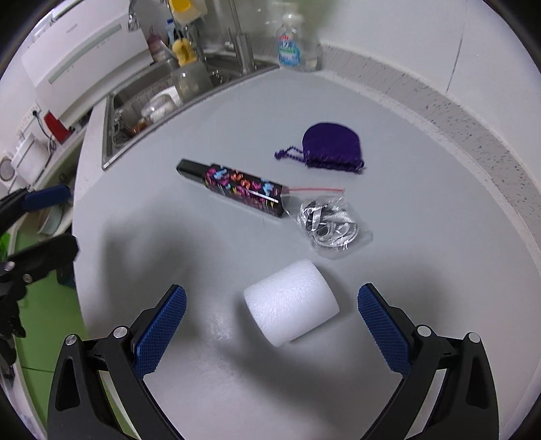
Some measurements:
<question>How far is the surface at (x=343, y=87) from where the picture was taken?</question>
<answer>about 27.1cm</answer>
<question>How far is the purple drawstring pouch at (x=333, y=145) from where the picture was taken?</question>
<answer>about 19.7cm</answer>
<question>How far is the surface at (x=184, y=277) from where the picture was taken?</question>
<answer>about 16.4cm</answer>
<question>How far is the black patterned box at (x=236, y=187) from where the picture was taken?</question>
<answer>about 17.2cm</answer>
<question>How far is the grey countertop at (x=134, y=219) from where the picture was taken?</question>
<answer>about 20.1cm</answer>
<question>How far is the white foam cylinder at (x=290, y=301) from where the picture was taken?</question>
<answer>about 11.1cm</answer>
